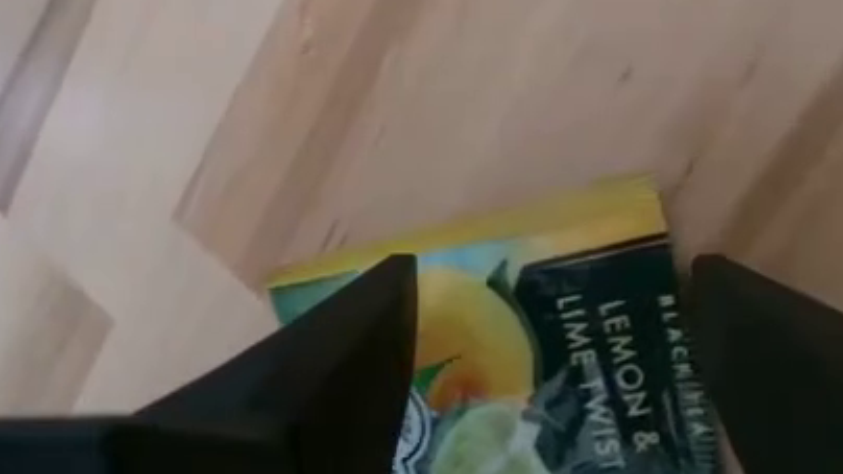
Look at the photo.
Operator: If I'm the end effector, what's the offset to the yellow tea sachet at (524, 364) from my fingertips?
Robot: 6 mm to the left / 14 mm down / 0 mm back
